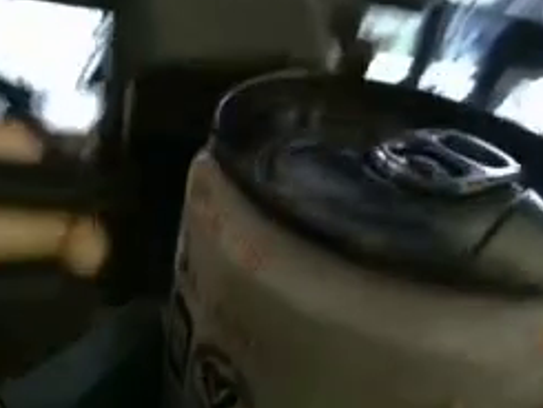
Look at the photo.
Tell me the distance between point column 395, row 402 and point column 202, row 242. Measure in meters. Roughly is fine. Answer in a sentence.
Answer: The direct distance between point column 395, row 402 and point column 202, row 242 works out to 0.03 m.
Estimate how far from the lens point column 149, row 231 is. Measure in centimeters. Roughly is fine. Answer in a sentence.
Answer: From where the picture was taken, point column 149, row 231 is about 18 cm away.
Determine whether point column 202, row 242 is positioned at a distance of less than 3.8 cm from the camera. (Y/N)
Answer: N
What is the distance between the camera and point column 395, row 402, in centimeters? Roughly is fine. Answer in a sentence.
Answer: The depth of point column 395, row 402 is 7 cm.
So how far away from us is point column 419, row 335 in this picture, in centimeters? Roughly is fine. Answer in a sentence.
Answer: Point column 419, row 335 sits 7 cm from the camera.
